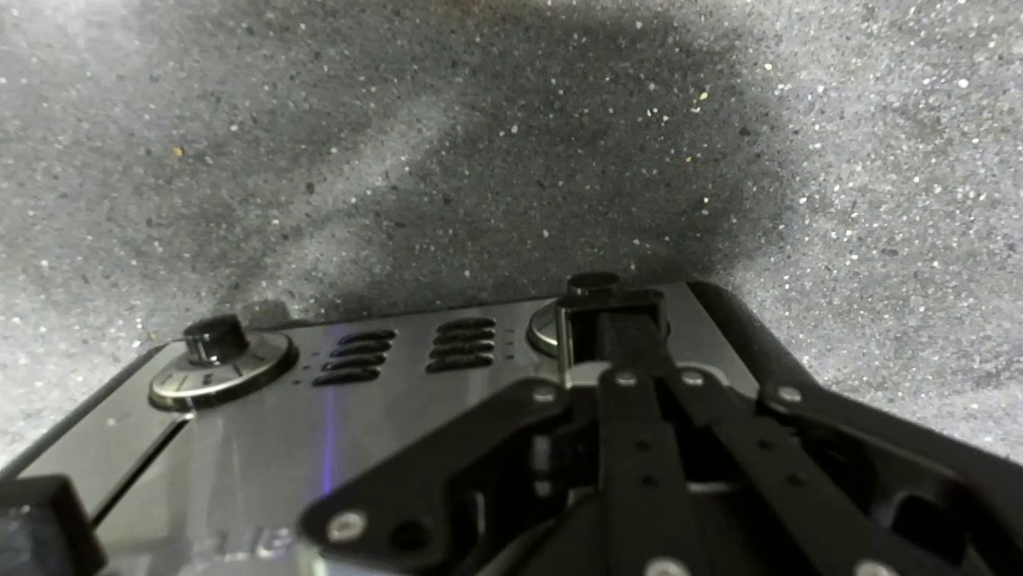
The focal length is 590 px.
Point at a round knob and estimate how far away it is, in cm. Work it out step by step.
Location: (215, 352)
Edges: (208, 318), (224, 363)
Span in pixels = sqrt((224 - 208)^2 + (363 - 318)^2) = 48 px
True span: about 1.7 cm
Depth = focal length * true span / span in pixels = 590 * 1.7 / 48 = 20.9 cm
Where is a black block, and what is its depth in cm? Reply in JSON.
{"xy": [45, 524], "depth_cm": 11.6}
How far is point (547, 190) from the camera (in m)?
0.236
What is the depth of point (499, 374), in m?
0.187
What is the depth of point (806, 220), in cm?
24.5
